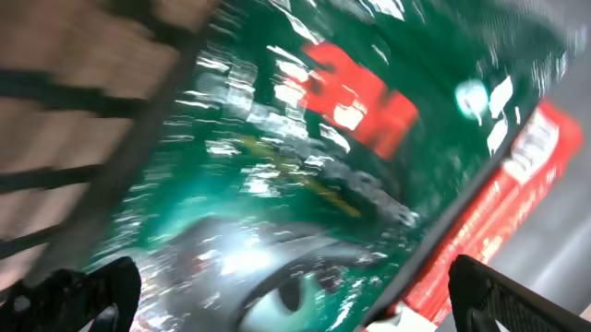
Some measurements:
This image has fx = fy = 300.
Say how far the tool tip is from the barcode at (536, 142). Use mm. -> 137 mm.
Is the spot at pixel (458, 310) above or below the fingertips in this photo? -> Below.
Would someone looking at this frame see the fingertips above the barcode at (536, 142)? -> No.
